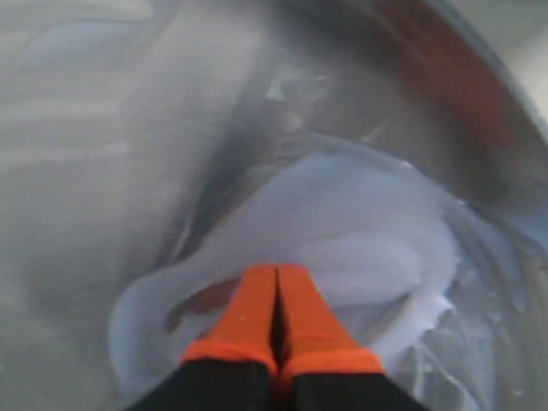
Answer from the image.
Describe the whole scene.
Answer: A gripper with orange tips and black lower parts reaches in from the bottom of the photo toward a soft-looking, pale bluish-white mass. The mass rests against a shiny grey, metal-like surface with blurry reflections. The picture is out of focus, so it's hard to tell exactly what the pale material is.
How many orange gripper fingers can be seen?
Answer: Two orange gripper fingers can be seen.
distance camera the spot at pixel (539,136)
In millimeters, please.
Answer: 116 millimeters
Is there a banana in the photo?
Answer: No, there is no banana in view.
So how far away from us is the spot at pixel (420,388) in this picture in millimeters?
Answer: 132 millimeters
Estimate depth: the pale bluish-white mass near (355,247). In millimeters, please.
Answer: 124 millimeters
